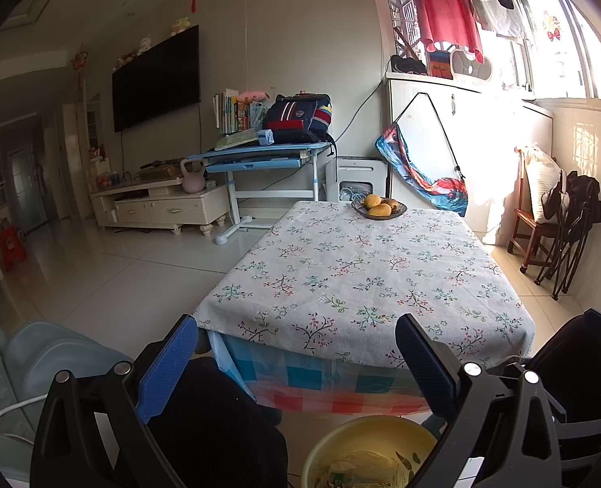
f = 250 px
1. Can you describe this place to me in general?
This is a bright home living area with a pale tiled floor and windows on the right. A cloth-covered table stands in the middle, with a desk, a low cabinet and white storage along the walls behind it. Two dark gripper arms reach in from the bottom of the view.
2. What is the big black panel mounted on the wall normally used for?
Watching TV shows and videos
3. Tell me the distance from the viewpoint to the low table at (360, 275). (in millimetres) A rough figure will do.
about 391mm
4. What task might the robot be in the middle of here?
Unclear; perhaps handling items at the table
